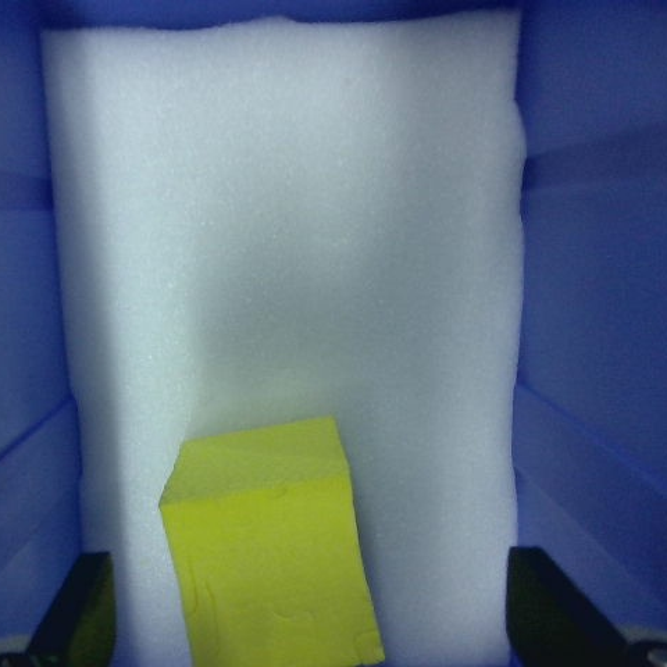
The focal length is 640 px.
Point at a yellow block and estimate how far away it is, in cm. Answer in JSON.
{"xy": [271, 549], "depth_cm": 18.6}
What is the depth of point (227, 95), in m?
0.220
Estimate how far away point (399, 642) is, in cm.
24.9
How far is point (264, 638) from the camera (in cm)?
19.0
